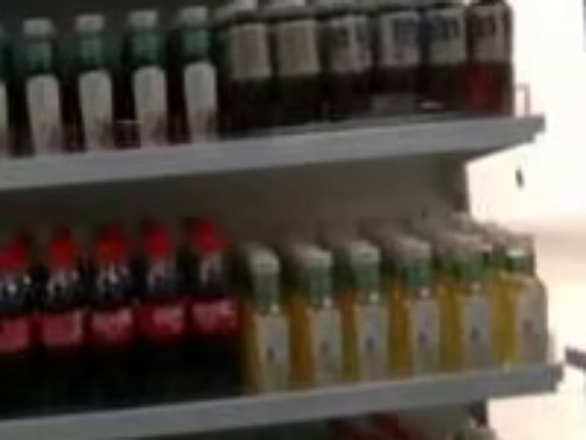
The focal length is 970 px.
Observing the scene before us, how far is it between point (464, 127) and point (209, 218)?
1.519 ft

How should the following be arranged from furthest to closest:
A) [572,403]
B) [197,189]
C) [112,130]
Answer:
[572,403] → [197,189] → [112,130]

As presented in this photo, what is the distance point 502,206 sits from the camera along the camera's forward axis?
6.005 ft

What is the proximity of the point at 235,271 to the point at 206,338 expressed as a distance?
128mm

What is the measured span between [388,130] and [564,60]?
2.297 ft

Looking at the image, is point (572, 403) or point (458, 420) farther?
point (572, 403)

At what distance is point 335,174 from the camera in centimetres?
172.1

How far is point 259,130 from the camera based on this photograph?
1420 millimetres

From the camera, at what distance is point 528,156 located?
1.859m

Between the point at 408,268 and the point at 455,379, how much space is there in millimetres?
168

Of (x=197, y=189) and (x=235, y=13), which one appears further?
(x=197, y=189)

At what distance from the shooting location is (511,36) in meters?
1.477

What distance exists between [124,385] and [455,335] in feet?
1.557

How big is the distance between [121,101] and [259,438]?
599mm

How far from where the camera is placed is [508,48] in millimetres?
1475

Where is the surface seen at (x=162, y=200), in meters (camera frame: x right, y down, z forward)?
(-0.226, -0.032, 1.651)

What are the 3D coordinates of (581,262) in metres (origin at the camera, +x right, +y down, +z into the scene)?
(0.528, 0.083, 1.934)

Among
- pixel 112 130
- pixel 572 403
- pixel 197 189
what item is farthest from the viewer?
pixel 572 403

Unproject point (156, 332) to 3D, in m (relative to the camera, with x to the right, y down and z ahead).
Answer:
(-0.192, 0.157, 1.338)

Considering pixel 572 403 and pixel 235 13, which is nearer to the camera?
pixel 235 13

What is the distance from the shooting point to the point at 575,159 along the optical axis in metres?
1.913

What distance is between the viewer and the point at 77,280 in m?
1.338

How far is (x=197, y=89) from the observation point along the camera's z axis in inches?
53.81
